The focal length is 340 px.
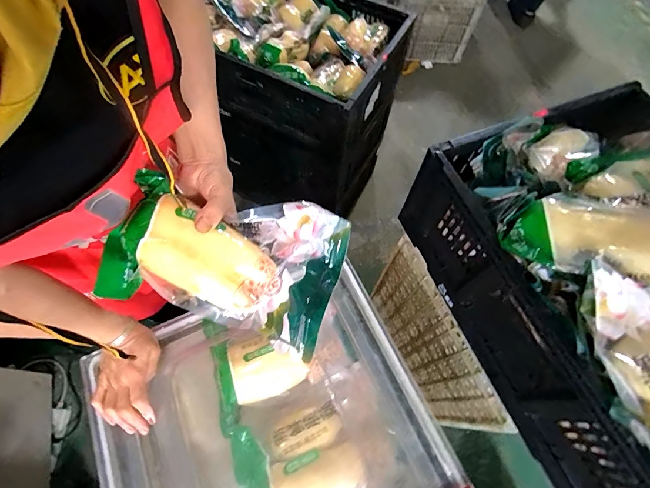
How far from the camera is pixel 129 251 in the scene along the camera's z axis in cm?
35.5

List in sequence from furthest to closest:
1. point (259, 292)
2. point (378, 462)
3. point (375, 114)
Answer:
point (375, 114) → point (378, 462) → point (259, 292)

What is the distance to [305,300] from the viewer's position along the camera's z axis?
36.6cm

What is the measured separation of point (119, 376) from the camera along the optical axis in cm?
46.9

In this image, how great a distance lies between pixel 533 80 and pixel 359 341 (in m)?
1.77

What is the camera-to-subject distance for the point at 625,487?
41.4 centimetres

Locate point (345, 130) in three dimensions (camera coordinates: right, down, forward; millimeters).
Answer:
(48, -267, 813)

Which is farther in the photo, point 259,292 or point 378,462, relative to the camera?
point 378,462

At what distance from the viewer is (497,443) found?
1061mm

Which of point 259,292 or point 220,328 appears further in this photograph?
point 220,328

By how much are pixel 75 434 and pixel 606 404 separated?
1.26 meters

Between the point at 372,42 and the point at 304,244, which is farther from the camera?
the point at 372,42

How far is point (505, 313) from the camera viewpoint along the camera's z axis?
1.628 ft

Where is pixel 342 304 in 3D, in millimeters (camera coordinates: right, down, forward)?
(29, 104, 585)

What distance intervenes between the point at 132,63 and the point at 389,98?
3.110 feet

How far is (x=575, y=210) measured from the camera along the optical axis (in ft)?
1.38

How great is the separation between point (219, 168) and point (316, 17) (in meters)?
0.75

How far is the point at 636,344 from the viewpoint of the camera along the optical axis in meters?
0.35

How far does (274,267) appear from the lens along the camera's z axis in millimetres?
373

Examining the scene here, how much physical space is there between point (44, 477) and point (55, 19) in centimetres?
112.2

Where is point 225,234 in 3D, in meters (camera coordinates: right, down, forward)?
(-0.107, -0.009, 0.360)

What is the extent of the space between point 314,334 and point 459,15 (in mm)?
1757

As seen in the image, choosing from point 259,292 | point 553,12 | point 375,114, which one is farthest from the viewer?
point 553,12
